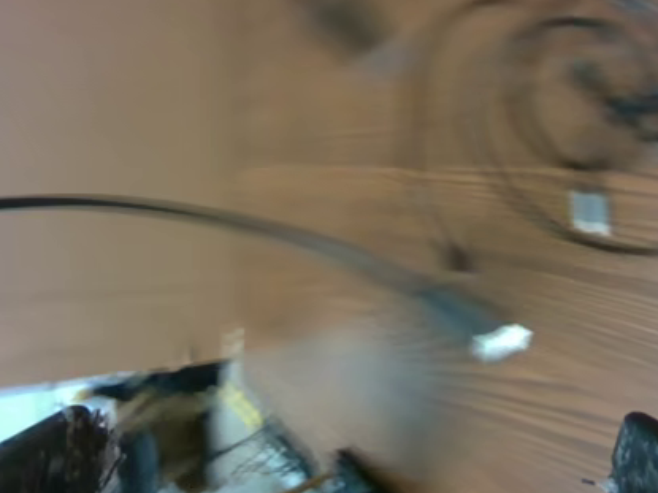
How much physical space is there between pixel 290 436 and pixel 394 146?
494 millimetres

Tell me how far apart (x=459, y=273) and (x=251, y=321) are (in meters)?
0.53

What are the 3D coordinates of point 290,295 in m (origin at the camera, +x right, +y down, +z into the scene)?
(-0.056, 0.074, 0.782)

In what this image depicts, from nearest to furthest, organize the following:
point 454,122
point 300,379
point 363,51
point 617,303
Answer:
point 617,303, point 454,122, point 363,51, point 300,379

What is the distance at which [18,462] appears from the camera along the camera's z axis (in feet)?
0.24

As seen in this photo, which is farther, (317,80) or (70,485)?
(317,80)

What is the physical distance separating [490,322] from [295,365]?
1.318ft

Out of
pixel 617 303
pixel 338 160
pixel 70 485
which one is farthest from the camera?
pixel 338 160

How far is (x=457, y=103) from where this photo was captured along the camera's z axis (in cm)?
47.0

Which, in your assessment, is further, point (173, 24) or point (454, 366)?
point (173, 24)

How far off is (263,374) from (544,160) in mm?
633

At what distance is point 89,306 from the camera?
2.919 ft

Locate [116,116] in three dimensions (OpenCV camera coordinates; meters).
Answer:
(-0.347, -0.214, 0.871)

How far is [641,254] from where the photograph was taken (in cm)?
32.8

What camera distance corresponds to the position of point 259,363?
902 millimetres

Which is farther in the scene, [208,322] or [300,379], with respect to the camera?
[208,322]

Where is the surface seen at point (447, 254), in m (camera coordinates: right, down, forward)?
(0.115, 0.008, 0.488)

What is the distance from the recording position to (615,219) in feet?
1.12

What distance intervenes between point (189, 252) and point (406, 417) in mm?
553

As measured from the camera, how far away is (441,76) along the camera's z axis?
0.49 meters

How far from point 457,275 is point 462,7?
24.6 centimetres

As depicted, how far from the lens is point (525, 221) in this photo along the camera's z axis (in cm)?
40.9

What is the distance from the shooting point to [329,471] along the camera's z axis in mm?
694
